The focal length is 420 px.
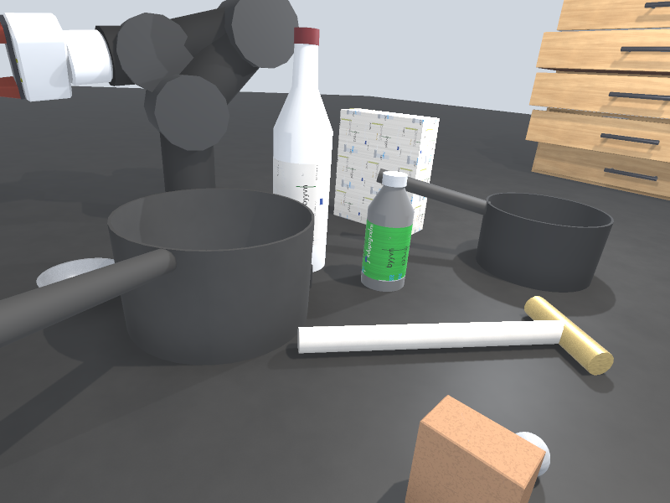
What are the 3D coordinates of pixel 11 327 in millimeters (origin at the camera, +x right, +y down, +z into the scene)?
(-154, 36, 199)

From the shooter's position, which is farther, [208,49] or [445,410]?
[208,49]

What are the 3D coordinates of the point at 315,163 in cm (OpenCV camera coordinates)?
(-2.4, -10.9, 51.9)

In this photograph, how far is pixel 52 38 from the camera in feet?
1.785

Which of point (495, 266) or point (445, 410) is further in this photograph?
point (495, 266)

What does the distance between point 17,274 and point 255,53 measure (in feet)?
1.467

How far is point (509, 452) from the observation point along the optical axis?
22.7 centimetres

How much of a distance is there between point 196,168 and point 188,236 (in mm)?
201

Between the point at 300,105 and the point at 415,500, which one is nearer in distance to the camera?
the point at 415,500

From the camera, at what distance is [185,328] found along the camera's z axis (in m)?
0.367

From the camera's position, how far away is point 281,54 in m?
0.660

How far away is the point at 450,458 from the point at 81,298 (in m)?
0.230

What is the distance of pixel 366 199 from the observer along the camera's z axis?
76.4cm

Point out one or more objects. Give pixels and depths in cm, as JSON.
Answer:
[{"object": "pot", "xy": [530, 241], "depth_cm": 55.6}, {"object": "box", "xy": [378, 150], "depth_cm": 72.2}, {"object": "bottle", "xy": [305, 141], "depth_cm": 50.4}, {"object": "hammer", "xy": [464, 336], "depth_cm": 42.2}]

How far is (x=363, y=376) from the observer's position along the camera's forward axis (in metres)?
0.384

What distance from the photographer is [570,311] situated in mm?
524

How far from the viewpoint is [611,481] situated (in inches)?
11.71
